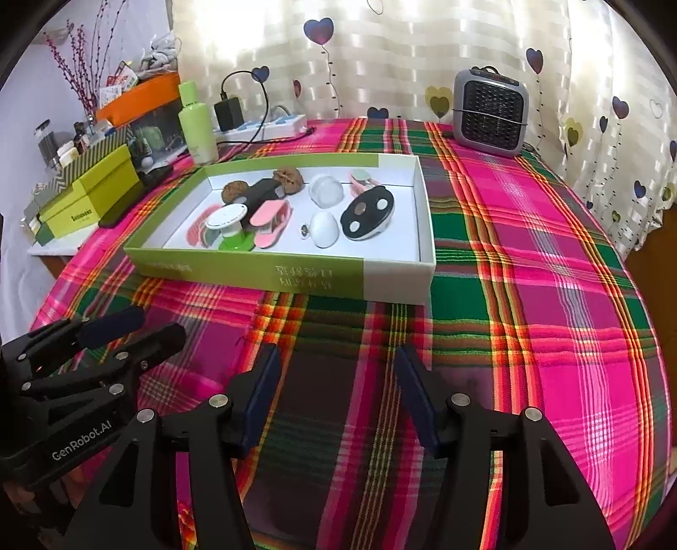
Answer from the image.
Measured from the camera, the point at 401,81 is 40.3 centimeters away.
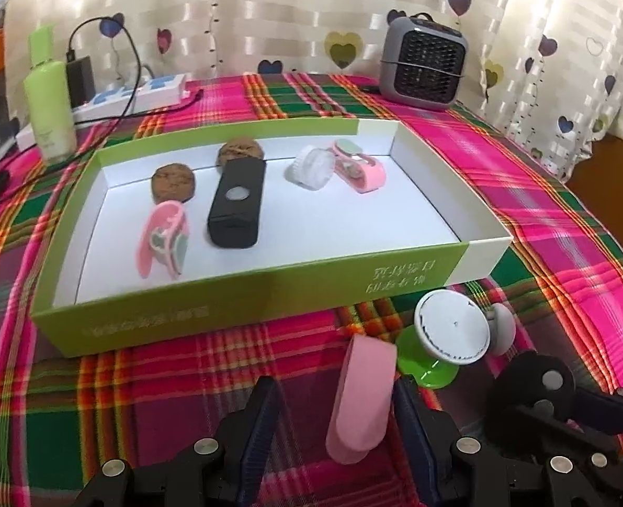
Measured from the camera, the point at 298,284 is 12.9 centimeters away.
